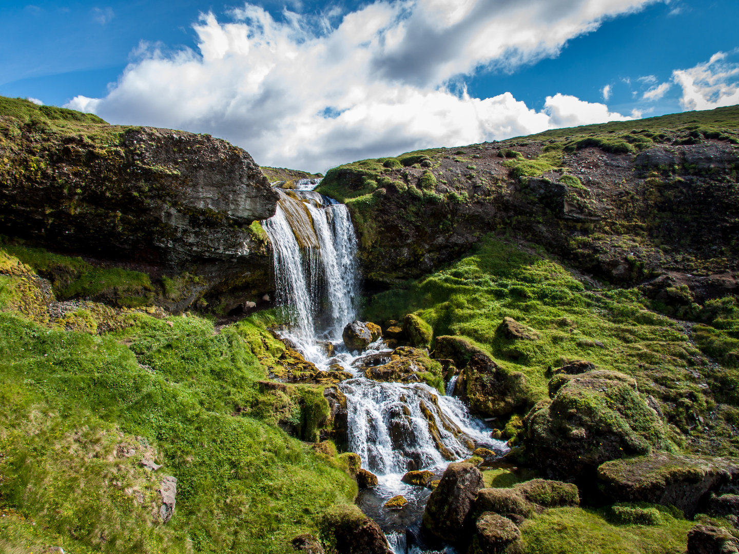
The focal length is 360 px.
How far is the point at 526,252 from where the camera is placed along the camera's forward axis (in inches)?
1118

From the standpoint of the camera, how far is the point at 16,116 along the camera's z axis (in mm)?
14667

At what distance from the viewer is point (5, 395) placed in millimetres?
7872

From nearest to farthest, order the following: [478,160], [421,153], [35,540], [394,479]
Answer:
[35,540]
[394,479]
[478,160]
[421,153]

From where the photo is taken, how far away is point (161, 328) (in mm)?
14910

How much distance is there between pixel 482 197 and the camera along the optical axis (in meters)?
31.9

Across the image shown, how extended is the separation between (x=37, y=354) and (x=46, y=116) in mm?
13594

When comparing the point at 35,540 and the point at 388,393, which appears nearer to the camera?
the point at 35,540

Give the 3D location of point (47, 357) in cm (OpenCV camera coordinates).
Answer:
(-877, 218, 969)

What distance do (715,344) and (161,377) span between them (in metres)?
24.3

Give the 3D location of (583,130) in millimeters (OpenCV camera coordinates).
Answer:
(37457, -25650, 63038)

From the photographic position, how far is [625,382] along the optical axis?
12.6 m

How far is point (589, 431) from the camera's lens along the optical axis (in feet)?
35.2

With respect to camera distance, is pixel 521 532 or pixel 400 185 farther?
pixel 400 185

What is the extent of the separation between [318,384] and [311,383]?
283 millimetres

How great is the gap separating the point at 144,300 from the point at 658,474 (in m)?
20.3

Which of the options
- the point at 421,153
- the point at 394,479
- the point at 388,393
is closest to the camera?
the point at 394,479

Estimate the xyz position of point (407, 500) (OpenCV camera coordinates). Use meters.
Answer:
(1.11, 6.58, 10.58)

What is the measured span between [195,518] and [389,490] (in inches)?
219

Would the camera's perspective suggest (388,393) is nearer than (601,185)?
Yes

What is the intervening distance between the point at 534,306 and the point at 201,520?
68.3ft

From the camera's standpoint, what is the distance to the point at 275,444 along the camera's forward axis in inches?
425

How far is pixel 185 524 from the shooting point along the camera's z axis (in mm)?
8192
